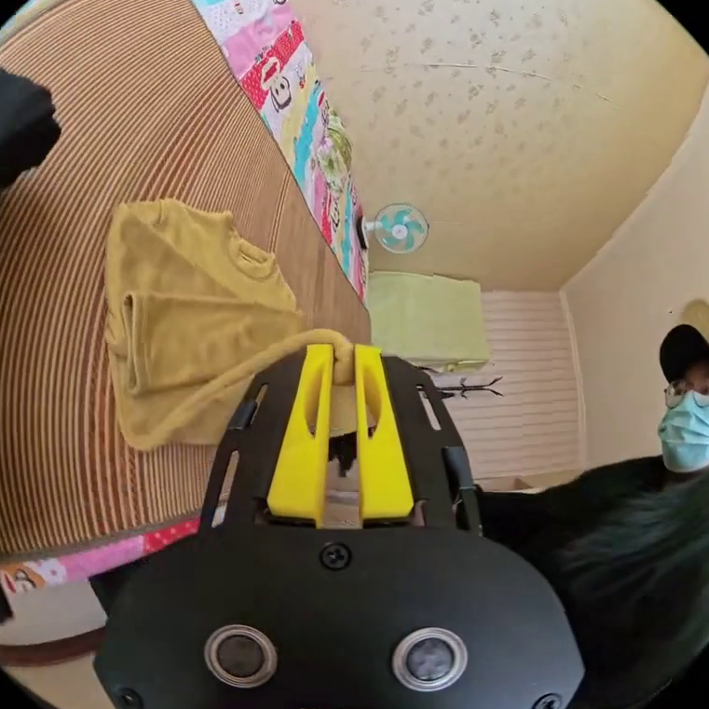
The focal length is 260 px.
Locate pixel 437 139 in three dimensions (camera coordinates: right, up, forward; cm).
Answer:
(46.3, 117.7, 111.4)

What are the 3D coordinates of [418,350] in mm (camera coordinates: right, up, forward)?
(616, 36, 2468)

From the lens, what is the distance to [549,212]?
60.10 inches

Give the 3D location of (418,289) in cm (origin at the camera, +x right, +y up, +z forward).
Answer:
(64.3, 64.7, 252.8)

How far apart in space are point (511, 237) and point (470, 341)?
1.056m

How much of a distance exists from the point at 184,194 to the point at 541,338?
3479 mm

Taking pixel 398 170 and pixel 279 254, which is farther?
pixel 398 170

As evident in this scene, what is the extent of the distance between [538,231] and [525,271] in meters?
0.702

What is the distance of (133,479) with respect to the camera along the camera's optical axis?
224mm

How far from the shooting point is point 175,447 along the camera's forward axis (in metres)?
0.298

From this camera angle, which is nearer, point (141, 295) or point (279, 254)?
point (141, 295)

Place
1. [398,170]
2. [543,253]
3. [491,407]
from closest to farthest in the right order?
[398,170], [543,253], [491,407]

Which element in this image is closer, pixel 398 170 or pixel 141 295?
pixel 141 295

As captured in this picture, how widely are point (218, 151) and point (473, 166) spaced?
154.8cm

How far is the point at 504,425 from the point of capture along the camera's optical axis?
262.7 cm

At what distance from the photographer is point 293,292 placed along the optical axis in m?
0.694

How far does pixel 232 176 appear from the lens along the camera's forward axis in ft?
1.312

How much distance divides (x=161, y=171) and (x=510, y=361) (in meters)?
3.219

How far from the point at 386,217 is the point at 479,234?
0.914 meters

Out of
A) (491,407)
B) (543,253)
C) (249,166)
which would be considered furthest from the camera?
(491,407)

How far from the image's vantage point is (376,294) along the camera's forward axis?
8.401 feet

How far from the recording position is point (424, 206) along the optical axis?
1.650m

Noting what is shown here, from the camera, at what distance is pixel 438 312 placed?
2.497m
